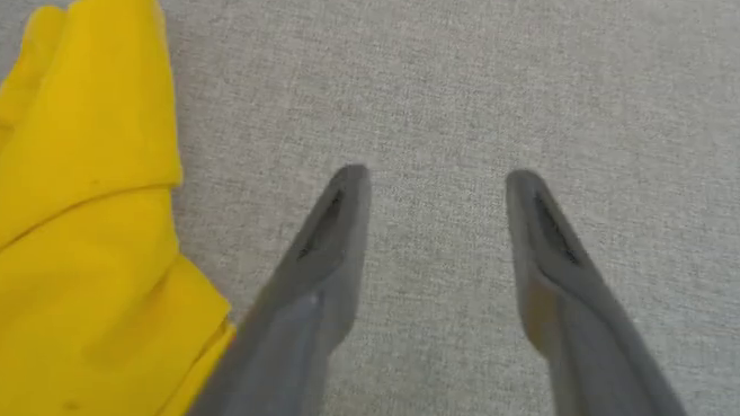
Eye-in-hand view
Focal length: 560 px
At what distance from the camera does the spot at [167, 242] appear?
About 16.1 cm from the camera.
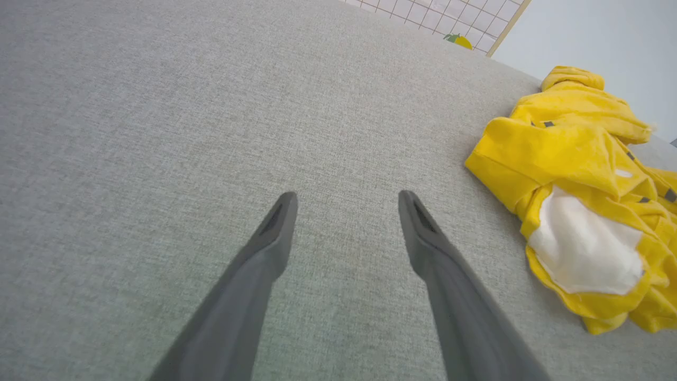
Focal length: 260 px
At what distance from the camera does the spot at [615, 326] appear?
About 13.3 cm from the camera.
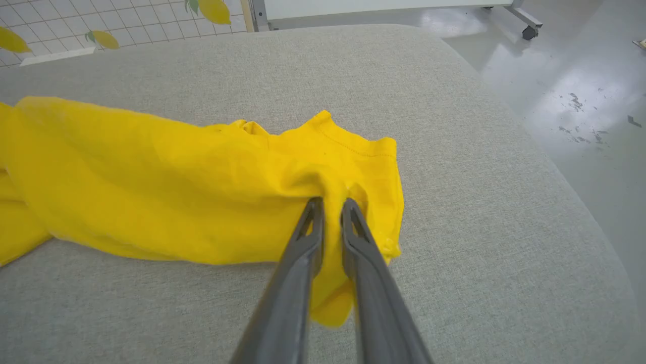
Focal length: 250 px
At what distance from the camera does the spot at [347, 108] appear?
About 26.1 cm from the camera.
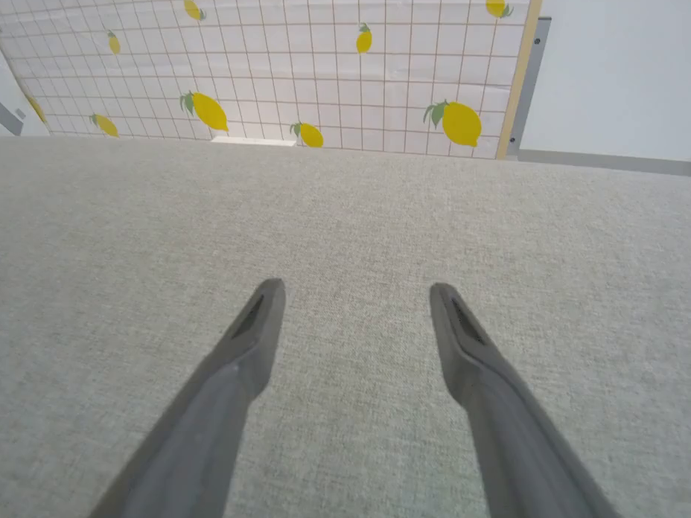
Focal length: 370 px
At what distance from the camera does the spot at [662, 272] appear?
About 18.6 cm from the camera.
